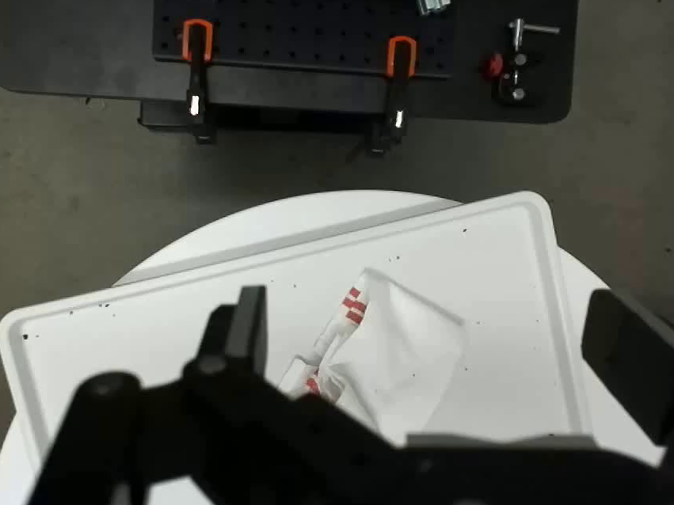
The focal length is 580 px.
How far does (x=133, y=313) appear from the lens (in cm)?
68.7

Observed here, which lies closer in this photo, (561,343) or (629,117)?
(561,343)

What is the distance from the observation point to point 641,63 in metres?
1.54

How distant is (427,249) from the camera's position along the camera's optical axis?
0.71 metres

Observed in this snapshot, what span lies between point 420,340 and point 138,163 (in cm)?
102.5

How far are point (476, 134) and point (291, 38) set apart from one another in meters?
1.01

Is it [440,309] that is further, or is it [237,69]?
[440,309]

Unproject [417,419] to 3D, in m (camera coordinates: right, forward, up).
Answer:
(0.096, 0.700, -0.200)

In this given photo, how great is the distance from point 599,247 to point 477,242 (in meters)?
1.00

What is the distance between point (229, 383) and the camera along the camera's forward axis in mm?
109

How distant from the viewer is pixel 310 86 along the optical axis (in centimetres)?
60.4

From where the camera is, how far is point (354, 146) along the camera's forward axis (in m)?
1.50

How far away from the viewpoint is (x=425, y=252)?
2.332ft

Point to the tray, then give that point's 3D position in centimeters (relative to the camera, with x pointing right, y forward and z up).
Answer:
(164, 323), at (-20.7, 69.1, -8.5)

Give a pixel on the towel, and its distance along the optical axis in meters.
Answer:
[405, 346], 0.697 meters

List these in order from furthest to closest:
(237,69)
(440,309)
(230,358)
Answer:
(440,309), (237,69), (230,358)

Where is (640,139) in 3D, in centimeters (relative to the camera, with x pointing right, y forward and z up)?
(79.5, 155.6, 29.7)

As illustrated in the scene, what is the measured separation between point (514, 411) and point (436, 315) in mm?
165

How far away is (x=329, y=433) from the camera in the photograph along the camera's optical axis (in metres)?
0.09
